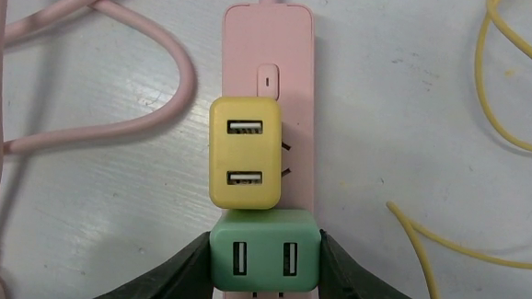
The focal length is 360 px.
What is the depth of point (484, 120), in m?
0.194
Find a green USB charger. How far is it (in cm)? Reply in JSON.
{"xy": [264, 250], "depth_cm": 12.7}
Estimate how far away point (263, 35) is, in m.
0.162
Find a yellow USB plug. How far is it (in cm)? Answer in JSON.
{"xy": [246, 123], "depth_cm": 12.2}
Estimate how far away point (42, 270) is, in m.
0.203
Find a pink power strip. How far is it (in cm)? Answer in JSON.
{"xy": [268, 39], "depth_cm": 16.2}
